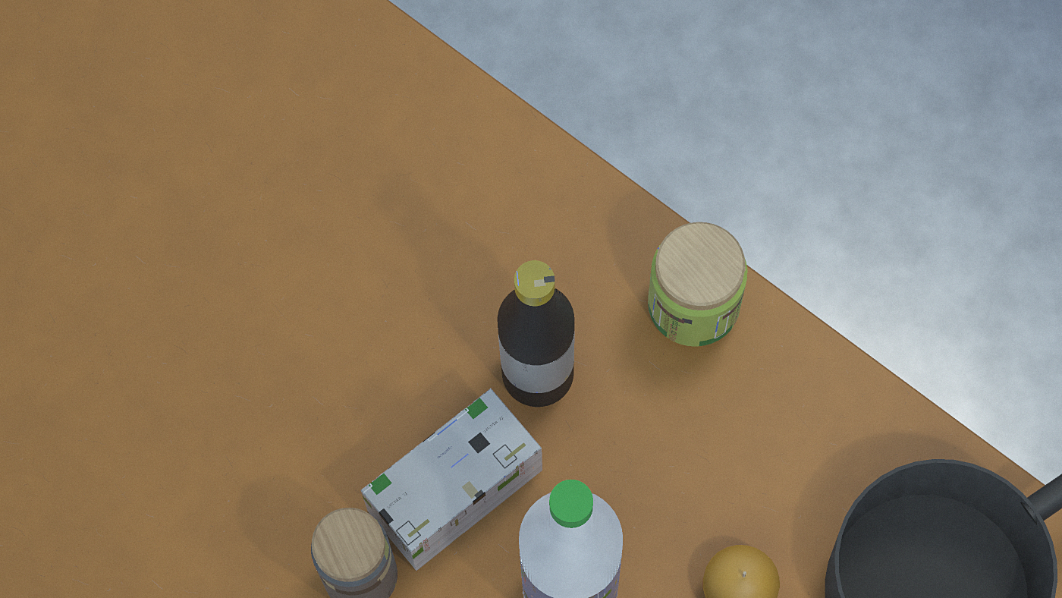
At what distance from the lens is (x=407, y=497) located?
1.799 m

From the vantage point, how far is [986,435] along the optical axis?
109.49 inches

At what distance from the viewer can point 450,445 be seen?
5.946 feet

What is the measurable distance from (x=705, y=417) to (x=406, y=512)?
0.269m

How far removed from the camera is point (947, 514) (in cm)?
185.7

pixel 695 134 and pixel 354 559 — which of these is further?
pixel 695 134

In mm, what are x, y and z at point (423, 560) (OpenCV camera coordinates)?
(-86, 210, 1839)

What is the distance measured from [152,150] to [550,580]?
574mm

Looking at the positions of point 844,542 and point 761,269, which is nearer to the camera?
point 844,542

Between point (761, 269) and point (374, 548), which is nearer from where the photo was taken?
point (374, 548)

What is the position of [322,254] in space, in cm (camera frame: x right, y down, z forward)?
(-17.7, -3.8, 194.2)

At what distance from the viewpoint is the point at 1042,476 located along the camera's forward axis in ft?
9.066

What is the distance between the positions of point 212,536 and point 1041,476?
125.5 centimetres

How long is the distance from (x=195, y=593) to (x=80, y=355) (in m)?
0.228

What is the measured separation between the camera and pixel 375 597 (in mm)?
1804

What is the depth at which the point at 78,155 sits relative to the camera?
1975 mm

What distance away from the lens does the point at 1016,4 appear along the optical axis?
116.90 inches

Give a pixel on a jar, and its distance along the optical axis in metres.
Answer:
[697, 284], 1.820 metres
